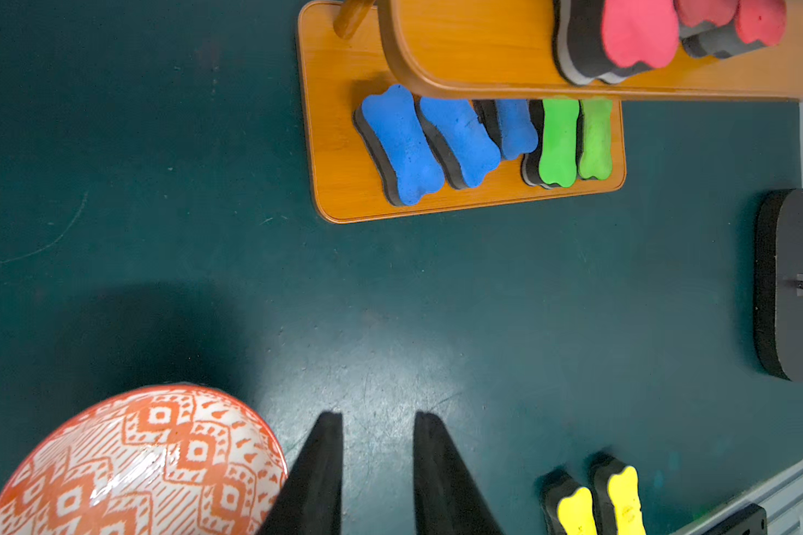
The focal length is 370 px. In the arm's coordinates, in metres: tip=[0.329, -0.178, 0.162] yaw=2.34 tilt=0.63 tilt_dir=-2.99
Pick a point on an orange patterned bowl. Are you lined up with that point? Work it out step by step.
Orange patterned bowl: pixel (154, 482)
Spot straight below the gripper: (290, 320)
Error right in the picture ≈ -0.072 m
Error up in the picture ≈ -0.074 m
Picture right, in the arm's axes = (cos(yaw), sin(yaw)) = (cos(2.34), sin(2.34)) = (-0.696, 0.718)
Picture up, in the arm's axes = (-sin(yaw), cos(yaw)) = (-0.718, -0.696)
Move = error right × picture right + error up × picture up = -0.072 × (-0.696, 0.718) + (-0.074) × (-0.718, -0.696) = (0.103, 0.000) m
Target = tip + move = (0.329, -0.178) + (0.103, 0.000) = (0.432, -0.178) m
Length of the move = √(0.103² + 0.000²) = 0.103 m
Lined up (within 0.02 m)? 0.103 ≥ 0.02, so no
